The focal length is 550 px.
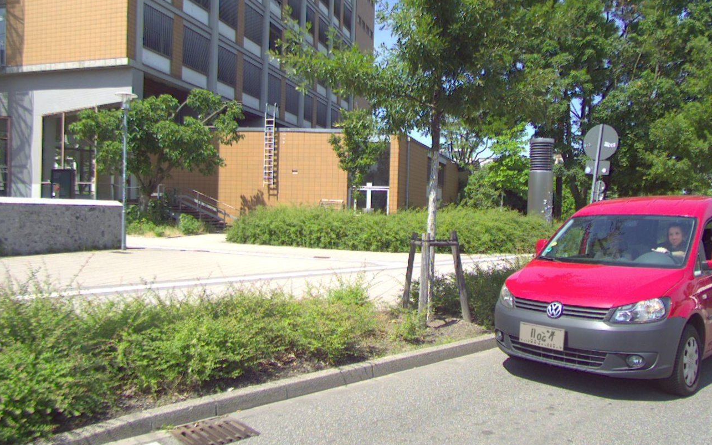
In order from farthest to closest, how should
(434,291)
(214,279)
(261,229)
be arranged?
1. (261,229)
2. (214,279)
3. (434,291)

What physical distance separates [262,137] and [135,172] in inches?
257

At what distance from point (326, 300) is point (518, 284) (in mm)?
2662

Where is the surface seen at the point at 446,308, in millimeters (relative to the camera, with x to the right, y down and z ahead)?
(1339, 1236, 8259)

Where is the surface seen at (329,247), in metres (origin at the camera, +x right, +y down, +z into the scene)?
(-0.93, 0.84, 18.92)

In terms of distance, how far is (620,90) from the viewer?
32242mm

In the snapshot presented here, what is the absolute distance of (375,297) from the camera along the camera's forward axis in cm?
891

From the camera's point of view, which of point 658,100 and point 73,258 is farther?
point 658,100

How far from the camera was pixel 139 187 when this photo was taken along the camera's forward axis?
79.9 feet

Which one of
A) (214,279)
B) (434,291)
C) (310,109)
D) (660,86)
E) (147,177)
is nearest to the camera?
(434,291)

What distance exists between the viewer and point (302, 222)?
19531mm

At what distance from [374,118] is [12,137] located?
2667 centimetres

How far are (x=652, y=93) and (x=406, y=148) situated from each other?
18520 millimetres

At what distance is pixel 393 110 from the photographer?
7487 mm

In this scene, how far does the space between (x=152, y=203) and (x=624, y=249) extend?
2321 cm

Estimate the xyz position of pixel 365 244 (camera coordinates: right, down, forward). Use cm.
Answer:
(32, 74, 1888)

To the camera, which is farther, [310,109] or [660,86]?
[310,109]

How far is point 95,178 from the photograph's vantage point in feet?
84.8

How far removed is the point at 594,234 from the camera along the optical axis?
7.11 m

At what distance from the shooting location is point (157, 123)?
2259 cm

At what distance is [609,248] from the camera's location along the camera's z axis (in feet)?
22.7

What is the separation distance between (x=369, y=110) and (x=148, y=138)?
1904 cm
